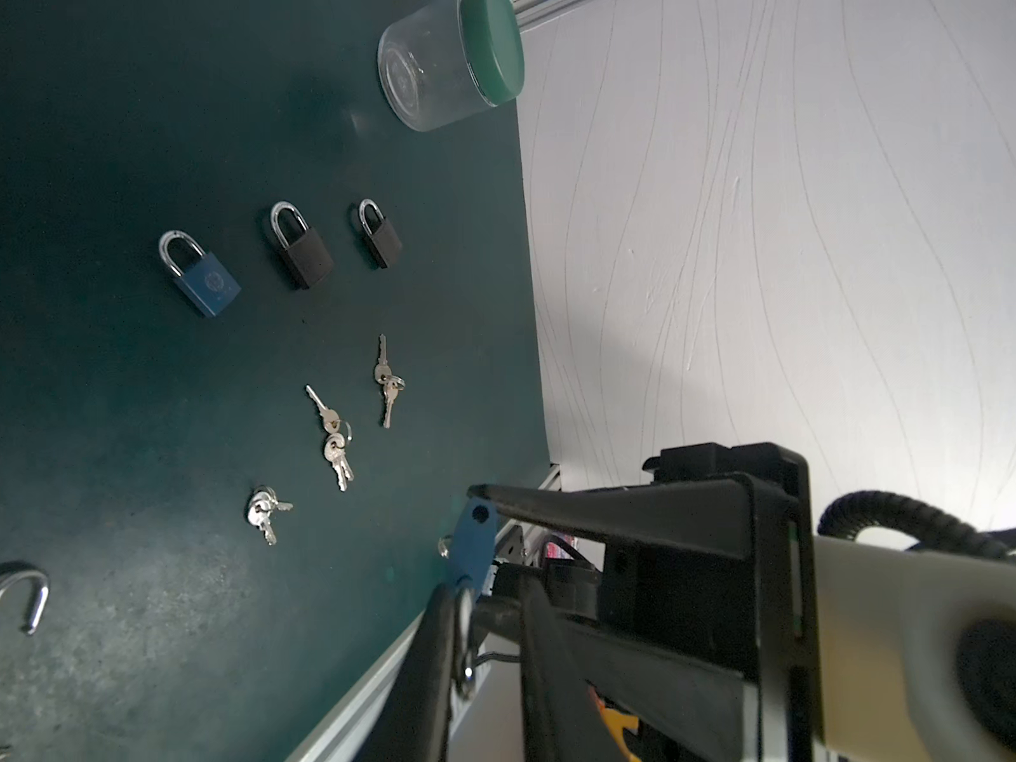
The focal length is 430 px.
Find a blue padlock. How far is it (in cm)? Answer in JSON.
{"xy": [207, 284], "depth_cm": 22.9}
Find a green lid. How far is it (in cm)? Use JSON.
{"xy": [495, 27], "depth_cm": 33.7}
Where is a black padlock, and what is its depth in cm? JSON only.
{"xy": [305, 255], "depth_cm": 28.5}
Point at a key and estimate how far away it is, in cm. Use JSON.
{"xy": [330, 416], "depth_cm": 31.0}
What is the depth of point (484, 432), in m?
0.53
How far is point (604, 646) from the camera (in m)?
0.11
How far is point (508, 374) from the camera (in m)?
0.60
